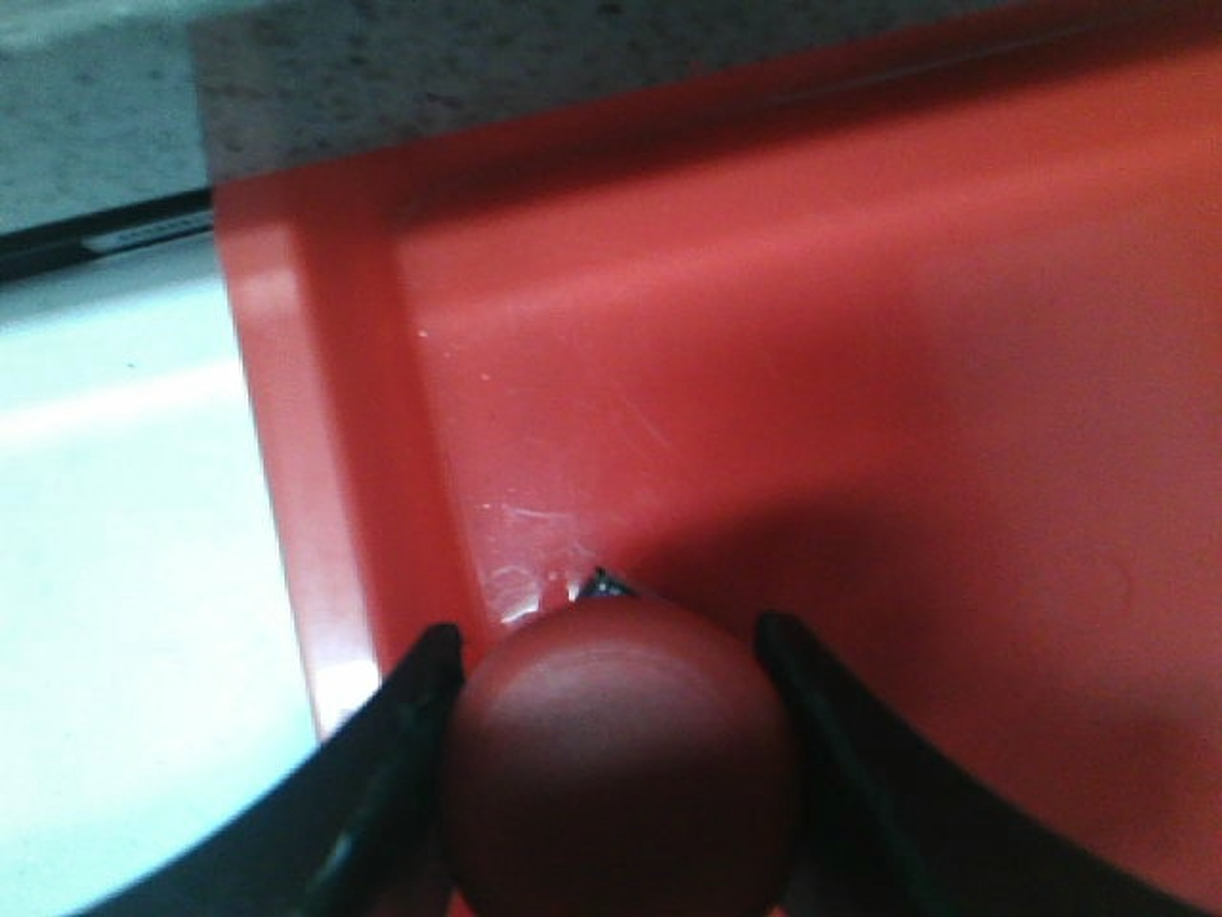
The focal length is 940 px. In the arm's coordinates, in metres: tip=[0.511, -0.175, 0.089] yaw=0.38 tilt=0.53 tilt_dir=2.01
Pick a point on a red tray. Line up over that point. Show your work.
Red tray: pixel (821, 339)
Going straight down, the gripper lands at: (629, 694)
Offset right in the image ≈ 0.037 m
Offset up in the image ≈ 0.061 m
Image right, in the arm's axes = (cos(yaw), sin(yaw)) = (cos(0.38), sin(0.38)) = (0.929, 0.371)
Image up, in the arm's axes = (-sin(yaw), cos(yaw)) = (-0.371, 0.929)
Move = offset right · image right + offset up · image up = 0.037 · (0.929, 0.371) + 0.061 · (-0.371, 0.929) = (0.012, 0.070) m
Goal = tip + move = (0.511, -0.175) + (0.012, 0.070) = (0.523, -0.105) m
Distance to move = √(0.012² + 0.070²) = 0.071 m
Already lined up (within 0.02 m)? 0.071 ≥ 0.02, so no
